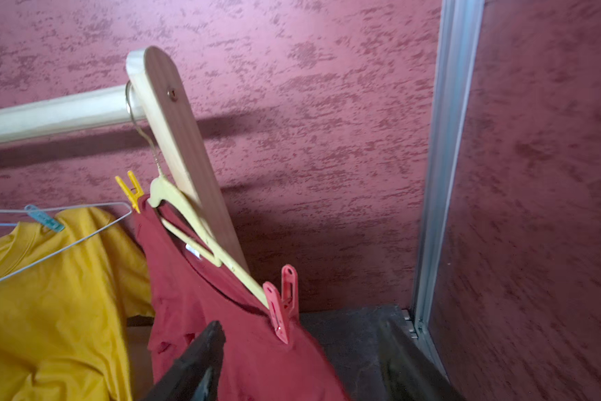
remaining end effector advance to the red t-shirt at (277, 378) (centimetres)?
5.0
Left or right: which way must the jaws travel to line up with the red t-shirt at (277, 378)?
left
